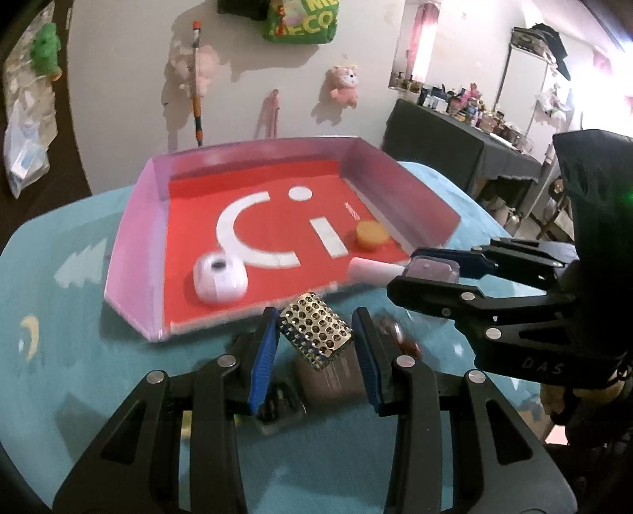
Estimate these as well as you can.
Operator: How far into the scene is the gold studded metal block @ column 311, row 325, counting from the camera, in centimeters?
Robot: Roughly 10.3 centimeters
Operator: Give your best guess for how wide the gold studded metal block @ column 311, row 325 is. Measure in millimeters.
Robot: Roughly 31 millimeters
